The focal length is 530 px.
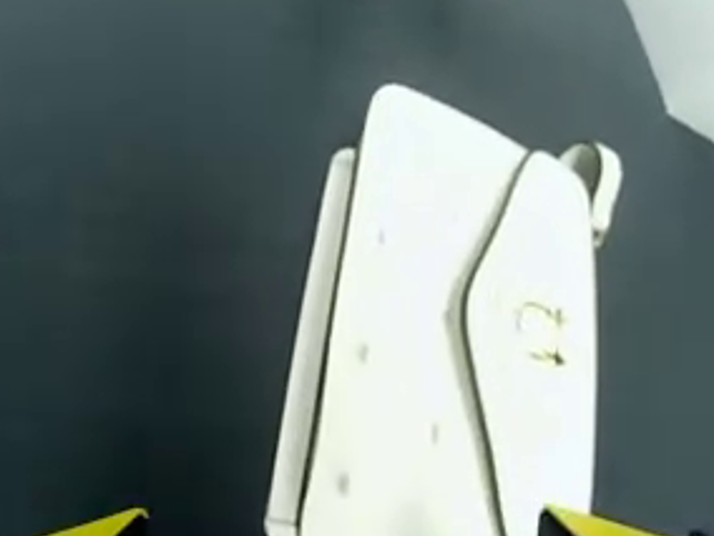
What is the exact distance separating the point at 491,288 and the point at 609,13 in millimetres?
441

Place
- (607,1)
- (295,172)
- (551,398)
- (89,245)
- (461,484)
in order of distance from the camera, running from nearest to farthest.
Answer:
(461,484), (551,398), (89,245), (295,172), (607,1)

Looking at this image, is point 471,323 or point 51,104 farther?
point 51,104

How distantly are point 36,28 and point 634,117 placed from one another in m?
0.454

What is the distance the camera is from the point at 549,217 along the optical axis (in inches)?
9.28

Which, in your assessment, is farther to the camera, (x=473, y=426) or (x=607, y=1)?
(x=607, y=1)

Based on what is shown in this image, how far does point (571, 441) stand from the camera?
0.651ft

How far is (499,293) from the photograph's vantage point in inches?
8.19

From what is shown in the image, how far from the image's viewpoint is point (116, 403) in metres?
0.201

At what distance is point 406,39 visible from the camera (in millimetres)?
341

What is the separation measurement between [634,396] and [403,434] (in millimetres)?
194

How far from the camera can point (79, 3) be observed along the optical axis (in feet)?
0.898

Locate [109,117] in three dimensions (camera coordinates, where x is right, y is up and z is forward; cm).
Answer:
(-12.8, 8.1, 25.0)

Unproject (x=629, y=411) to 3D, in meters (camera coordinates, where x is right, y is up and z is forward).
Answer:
(0.167, -0.084, 0.286)

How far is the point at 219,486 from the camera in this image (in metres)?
0.203

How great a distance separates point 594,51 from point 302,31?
0.907 ft

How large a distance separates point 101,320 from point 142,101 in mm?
122

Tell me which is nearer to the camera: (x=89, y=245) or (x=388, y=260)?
(x=388, y=260)

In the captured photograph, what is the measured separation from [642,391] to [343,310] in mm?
221

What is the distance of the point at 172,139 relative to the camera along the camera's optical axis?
0.842 ft

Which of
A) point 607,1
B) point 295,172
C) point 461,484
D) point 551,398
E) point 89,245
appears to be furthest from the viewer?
point 607,1

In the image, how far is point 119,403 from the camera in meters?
0.202

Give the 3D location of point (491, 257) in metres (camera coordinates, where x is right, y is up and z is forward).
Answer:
(0.055, 0.005, 0.213)
